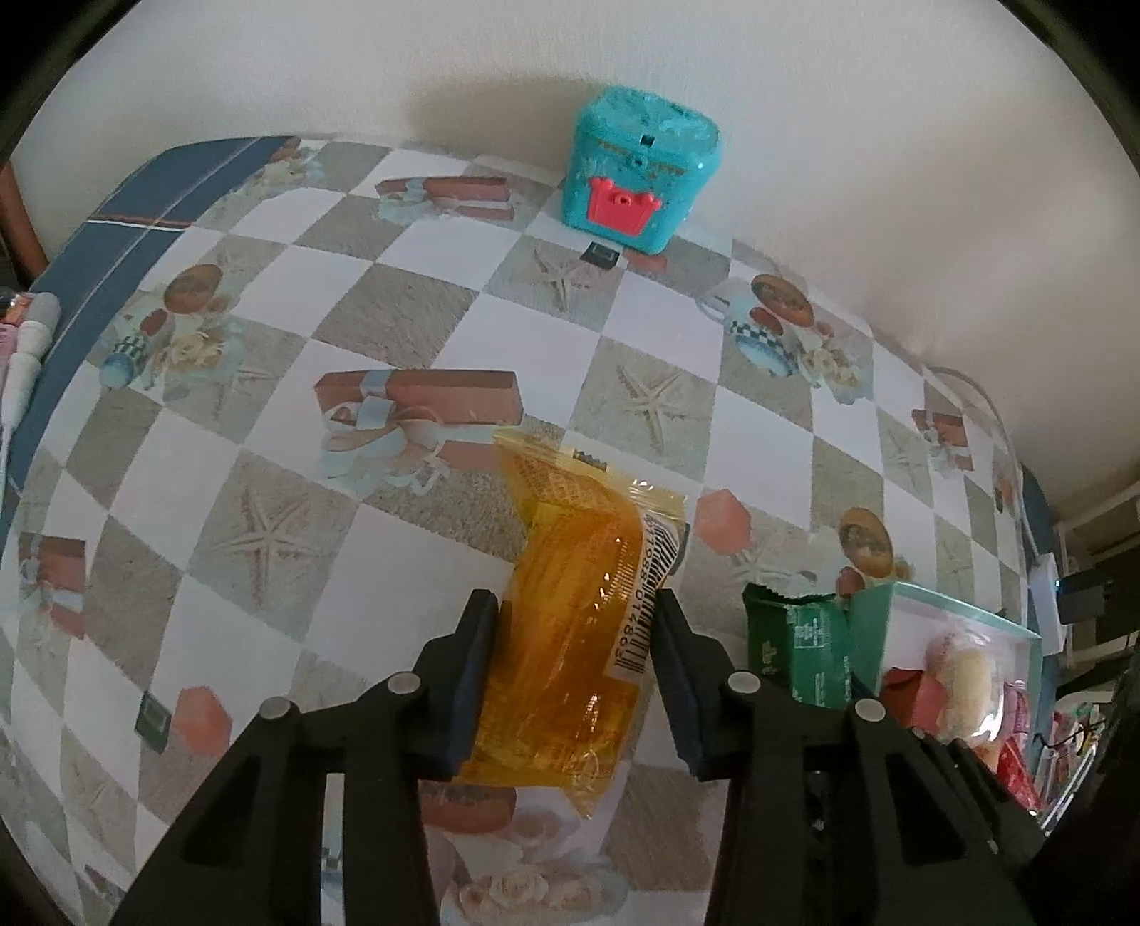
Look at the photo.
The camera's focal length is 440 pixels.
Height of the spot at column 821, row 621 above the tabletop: 4.2cm
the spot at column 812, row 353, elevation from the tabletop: 0.0cm
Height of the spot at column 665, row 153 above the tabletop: 7.7cm
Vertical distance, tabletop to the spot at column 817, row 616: 4.2cm
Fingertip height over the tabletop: 3.2cm
